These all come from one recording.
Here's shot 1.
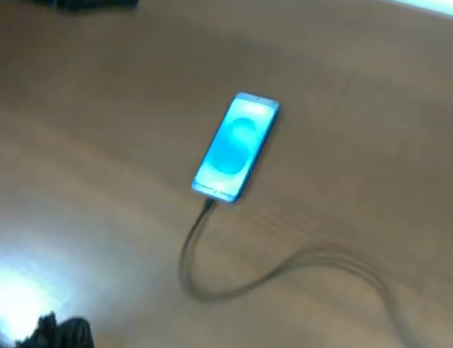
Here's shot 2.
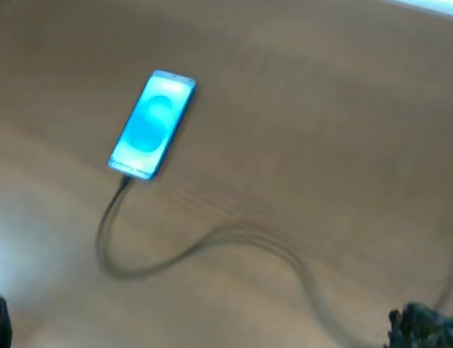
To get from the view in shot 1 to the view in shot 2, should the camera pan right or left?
Right.
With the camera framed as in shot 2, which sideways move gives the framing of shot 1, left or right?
Left.
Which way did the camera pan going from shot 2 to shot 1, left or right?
Left.
